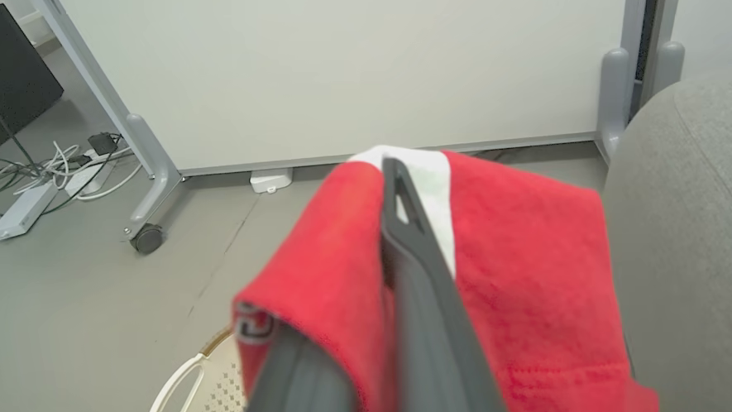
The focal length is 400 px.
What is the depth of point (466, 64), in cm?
69.8
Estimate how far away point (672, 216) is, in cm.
31.5
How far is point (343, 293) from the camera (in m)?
0.061
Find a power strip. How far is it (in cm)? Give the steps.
Position in the image: (31, 203)
Opposite edges: (0, 240), (51, 180)
Size in the image = √((51 − 0)² + (240 − 180)²) = 79 px
Real size ≈ 21.6 cm
Distance from the camera = focal length × real size ÷ size in the image = 400 × 21.6 ÷ 79 = 109.4 cm
